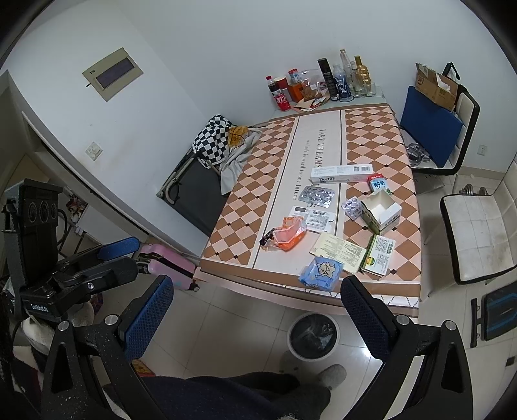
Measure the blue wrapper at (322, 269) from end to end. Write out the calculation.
True size ≈ 8.1 cm
Opposite edges: (313, 288), (328, 258)
Apparent size = sqrt((328 - 313)^2 + (288 - 258)^2) = 34 px
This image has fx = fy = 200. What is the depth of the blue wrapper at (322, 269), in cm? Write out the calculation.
Distance from the camera = focal length * true size / apparent size = 200 * 8.1 / 34 = 47.6 cm
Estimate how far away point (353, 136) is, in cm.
67.5
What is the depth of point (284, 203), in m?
0.649
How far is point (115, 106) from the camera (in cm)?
85.5
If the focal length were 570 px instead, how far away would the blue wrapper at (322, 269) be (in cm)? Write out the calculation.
Distance from the camera = focal length * true size / apparent size = 570 * 8.1 / 34 = 135.8 cm
